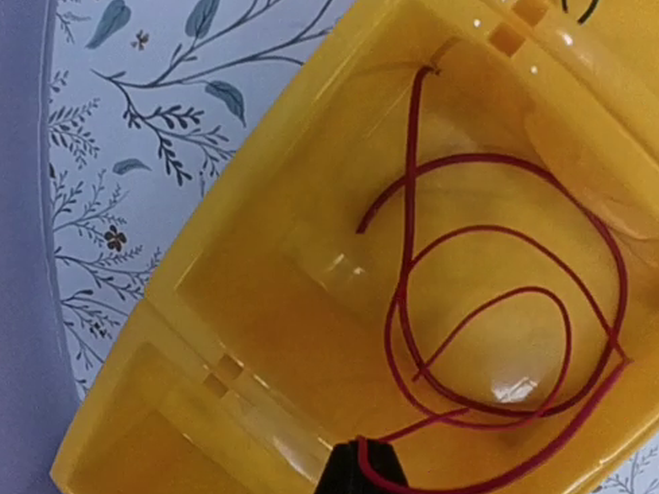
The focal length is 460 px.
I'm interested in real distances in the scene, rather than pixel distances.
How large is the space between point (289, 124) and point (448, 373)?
0.130 metres

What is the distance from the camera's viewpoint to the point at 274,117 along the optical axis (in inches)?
4.33

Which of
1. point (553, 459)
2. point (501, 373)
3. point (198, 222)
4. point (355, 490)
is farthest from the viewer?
point (501, 373)

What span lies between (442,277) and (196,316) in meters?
0.100

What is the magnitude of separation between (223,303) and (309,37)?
0.384ft

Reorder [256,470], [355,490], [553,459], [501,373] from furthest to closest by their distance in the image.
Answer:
[256,470]
[501,373]
[553,459]
[355,490]

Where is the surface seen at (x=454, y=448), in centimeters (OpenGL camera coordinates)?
(4.8, -8.1, -16.6)

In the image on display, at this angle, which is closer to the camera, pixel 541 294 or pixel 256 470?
pixel 541 294

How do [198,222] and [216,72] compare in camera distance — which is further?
[216,72]

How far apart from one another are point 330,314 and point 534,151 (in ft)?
0.343

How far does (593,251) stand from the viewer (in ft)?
0.533

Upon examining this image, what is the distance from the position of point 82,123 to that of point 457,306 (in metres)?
0.210

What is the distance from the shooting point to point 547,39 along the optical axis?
8.9cm

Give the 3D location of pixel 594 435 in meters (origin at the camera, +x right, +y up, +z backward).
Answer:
(0.100, -0.074, -0.146)

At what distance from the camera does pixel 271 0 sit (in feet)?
0.595

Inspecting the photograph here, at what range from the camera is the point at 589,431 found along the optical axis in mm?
150

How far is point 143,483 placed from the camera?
188 millimetres

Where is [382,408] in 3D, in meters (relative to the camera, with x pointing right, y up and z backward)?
(0.018, -0.058, -0.158)

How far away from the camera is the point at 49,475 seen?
0.292 m

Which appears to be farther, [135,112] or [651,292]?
[135,112]

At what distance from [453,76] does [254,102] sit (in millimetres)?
85

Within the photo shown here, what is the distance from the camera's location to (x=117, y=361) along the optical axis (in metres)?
0.137

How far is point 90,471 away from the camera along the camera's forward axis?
0.166 meters
